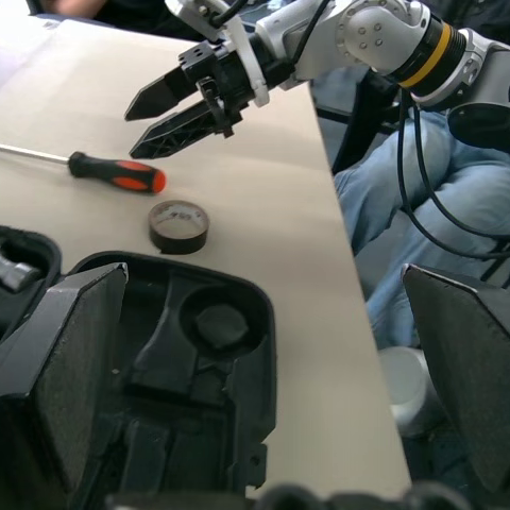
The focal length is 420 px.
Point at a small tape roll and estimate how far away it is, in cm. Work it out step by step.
Location: (180, 223)
Edge pixels: (149, 226), (208, 226)
Span in the image = 208 − 149 = 59 px
Physical span ≈ 4.9 cm
Depth = focal length × physical span ÷ span in the image = 420 × 4.9 ÷ 59 = 34.9 cm
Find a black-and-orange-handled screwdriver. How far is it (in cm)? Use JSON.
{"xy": [132, 175], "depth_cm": 38.5}
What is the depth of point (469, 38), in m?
0.333
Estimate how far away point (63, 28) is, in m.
0.655
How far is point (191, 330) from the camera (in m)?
0.270
